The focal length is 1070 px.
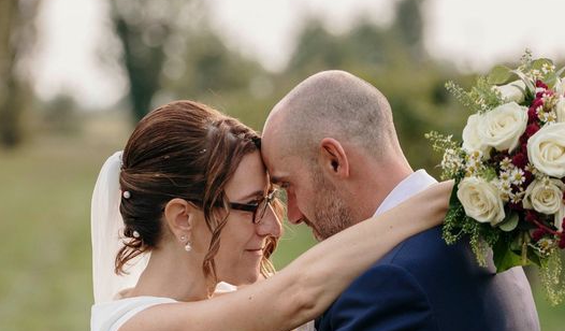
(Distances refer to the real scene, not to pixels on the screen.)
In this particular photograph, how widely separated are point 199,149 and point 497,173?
98 cm

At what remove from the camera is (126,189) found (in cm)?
338

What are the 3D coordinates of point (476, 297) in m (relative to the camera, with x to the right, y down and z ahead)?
(0.51, 0.34, 2.78)

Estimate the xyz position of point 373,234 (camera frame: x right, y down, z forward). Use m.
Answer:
(0.25, 0.19, 2.89)

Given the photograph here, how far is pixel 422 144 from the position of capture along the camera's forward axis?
722 inches

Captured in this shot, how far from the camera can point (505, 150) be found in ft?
8.85

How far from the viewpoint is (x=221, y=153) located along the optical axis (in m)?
3.26

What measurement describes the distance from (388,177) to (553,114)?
0.60 metres

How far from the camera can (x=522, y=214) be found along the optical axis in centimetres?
267

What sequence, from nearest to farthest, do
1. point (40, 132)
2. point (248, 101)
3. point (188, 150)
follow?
point (188, 150)
point (248, 101)
point (40, 132)

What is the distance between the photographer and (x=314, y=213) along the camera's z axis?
126 inches

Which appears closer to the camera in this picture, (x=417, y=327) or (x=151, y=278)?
(x=417, y=327)

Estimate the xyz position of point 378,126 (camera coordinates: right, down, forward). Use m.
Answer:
(0.28, -0.11, 3.14)

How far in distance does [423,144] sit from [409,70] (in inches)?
169

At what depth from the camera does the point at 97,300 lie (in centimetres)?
372

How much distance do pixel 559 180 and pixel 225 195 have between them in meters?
1.08

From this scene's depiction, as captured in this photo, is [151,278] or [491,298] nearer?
[491,298]

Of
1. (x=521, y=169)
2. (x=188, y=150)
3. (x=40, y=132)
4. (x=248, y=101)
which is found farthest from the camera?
(x=40, y=132)

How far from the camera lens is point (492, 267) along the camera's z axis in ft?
9.55

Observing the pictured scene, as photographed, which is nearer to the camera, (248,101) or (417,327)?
(417,327)

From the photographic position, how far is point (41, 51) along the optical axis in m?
55.8

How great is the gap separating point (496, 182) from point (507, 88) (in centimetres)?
30

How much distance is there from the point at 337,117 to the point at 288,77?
28.9 meters
